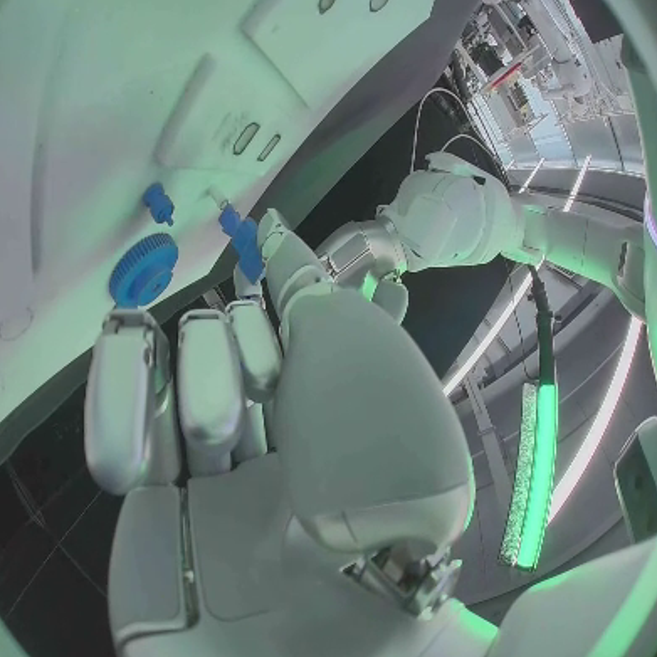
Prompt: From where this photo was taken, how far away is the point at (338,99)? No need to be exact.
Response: about 190mm

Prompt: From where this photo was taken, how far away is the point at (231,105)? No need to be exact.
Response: about 96mm

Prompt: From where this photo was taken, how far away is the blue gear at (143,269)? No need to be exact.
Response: about 130mm

